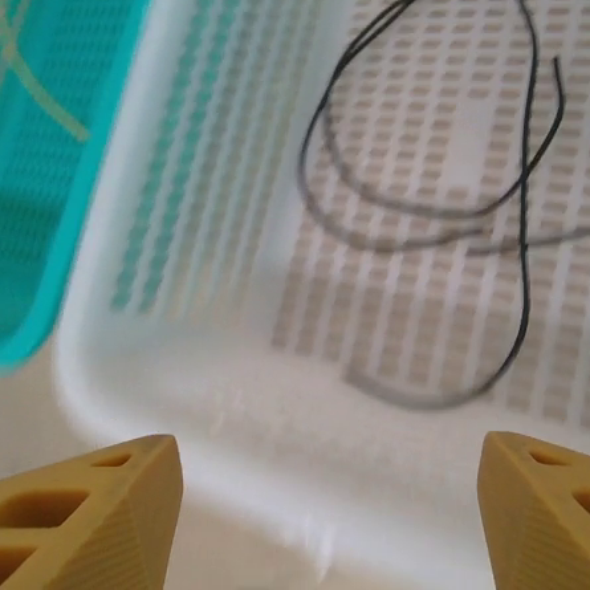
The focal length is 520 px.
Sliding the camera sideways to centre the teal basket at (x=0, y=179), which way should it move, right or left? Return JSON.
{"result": "left"}
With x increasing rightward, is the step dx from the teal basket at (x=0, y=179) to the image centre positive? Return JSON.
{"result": "yes"}
